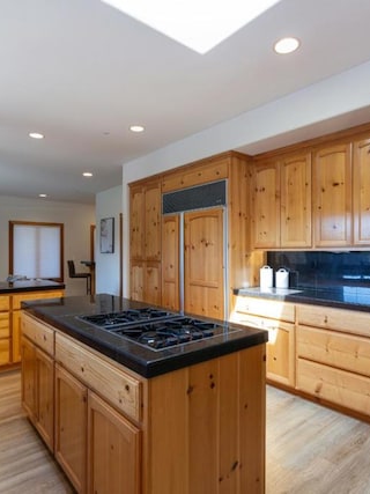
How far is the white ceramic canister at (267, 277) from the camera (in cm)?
339.5
